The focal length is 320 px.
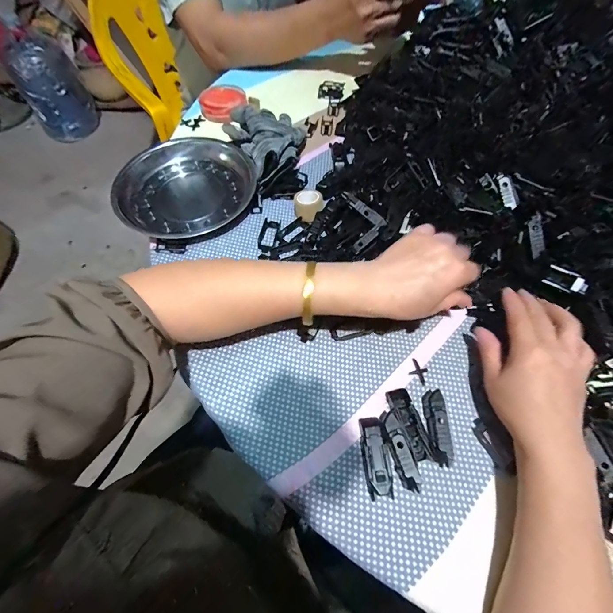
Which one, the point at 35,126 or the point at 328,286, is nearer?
the point at 328,286

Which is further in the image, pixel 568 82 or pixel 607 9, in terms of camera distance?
pixel 607 9

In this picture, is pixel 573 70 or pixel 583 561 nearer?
pixel 583 561

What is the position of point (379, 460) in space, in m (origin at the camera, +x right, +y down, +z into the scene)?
(0.064, 0.136, 0.285)

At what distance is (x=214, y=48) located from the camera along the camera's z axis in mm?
631

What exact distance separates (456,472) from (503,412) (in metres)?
0.070

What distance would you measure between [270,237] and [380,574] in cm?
36.7

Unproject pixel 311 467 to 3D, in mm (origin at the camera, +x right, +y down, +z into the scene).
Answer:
(4, 146, 292)

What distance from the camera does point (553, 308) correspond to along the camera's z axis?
0.306 meters

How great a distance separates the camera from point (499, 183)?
0.367 meters

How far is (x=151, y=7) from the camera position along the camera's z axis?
3.656 feet

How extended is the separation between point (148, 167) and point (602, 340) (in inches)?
22.80

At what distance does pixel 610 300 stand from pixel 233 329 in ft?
1.241

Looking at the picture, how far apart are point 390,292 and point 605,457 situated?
237 mm

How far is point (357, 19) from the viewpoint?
511 mm

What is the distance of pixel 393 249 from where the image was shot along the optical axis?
0.953 ft

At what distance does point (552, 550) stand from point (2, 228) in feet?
5.786

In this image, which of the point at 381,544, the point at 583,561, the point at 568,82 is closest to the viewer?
the point at 583,561

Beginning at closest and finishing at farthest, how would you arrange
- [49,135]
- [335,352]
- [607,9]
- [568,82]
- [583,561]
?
[583,561] < [335,352] < [568,82] < [607,9] < [49,135]

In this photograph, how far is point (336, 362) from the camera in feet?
1.121

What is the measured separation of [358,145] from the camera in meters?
0.496

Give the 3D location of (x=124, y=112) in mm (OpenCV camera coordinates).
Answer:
(-1153, -1234, 2046)

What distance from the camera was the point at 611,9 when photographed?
0.533 metres
